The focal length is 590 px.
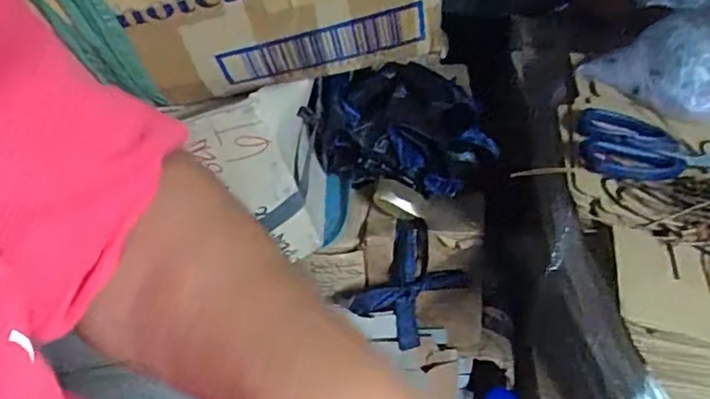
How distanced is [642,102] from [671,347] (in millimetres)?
257

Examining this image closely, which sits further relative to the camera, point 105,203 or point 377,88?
point 377,88

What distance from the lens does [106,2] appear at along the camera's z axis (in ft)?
1.267

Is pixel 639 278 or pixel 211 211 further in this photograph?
pixel 639 278

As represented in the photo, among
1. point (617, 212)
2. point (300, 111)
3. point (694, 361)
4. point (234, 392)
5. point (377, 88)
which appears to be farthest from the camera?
point (377, 88)

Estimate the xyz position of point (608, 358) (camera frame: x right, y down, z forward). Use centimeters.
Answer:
(15.7, 9.8, 36.6)

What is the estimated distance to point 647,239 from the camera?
1.317 ft

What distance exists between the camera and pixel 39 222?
0.198 m

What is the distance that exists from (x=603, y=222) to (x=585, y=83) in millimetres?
191

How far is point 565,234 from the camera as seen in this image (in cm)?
42.7

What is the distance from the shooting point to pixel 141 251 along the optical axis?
258 mm

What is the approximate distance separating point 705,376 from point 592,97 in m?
0.264

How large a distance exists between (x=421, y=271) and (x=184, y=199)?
31.7cm

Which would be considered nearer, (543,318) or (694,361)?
(694,361)

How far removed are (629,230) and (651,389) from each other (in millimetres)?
110

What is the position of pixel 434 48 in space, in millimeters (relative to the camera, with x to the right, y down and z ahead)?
(63, -120, 468)

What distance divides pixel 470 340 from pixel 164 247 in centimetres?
41.9

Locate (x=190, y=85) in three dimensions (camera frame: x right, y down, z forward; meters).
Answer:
(-0.131, -0.090, 0.470)

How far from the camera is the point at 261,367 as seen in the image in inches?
8.35

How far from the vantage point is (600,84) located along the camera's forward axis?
0.539 meters

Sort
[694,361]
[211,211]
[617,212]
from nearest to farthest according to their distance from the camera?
[211,211] < [694,361] < [617,212]

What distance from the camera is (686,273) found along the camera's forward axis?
37.6 cm

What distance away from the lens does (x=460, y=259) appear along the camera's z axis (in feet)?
1.757
